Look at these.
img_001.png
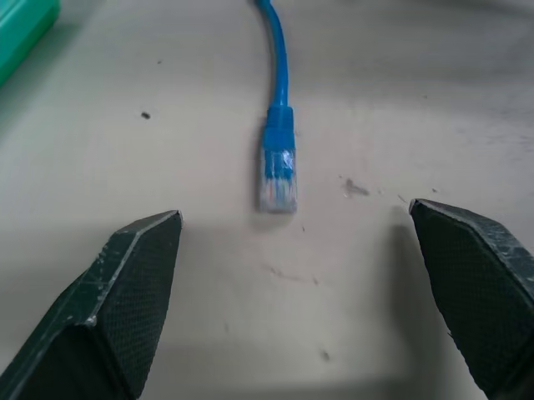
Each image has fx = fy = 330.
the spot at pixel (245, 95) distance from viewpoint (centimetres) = 12.7
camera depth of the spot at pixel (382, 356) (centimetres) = 8.8
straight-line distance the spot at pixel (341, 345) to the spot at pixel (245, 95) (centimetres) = 9.3
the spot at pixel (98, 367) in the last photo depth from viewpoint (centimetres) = 6.0
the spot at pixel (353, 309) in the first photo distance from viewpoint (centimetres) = 9.4
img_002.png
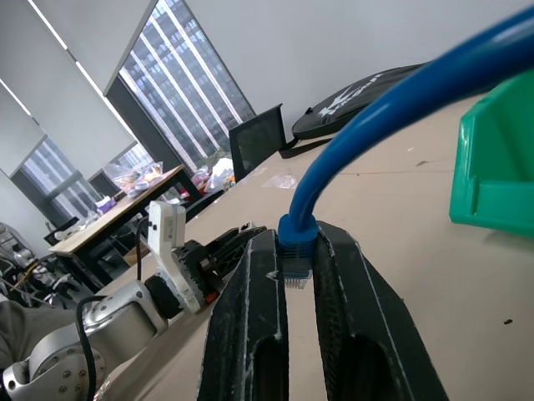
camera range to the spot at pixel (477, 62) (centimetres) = 4.1
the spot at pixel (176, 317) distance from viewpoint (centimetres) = 34.3
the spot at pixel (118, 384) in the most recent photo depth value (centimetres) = 30.1
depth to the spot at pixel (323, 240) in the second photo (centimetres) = 8.4
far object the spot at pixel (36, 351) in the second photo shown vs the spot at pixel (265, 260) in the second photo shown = spot at pixel (36, 351) in the second photo shown
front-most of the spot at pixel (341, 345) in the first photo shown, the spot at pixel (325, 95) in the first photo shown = spot at pixel (341, 345) in the first photo shown
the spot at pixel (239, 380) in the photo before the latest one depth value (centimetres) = 8.6
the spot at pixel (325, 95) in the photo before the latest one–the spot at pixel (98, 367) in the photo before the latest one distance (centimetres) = 11.2
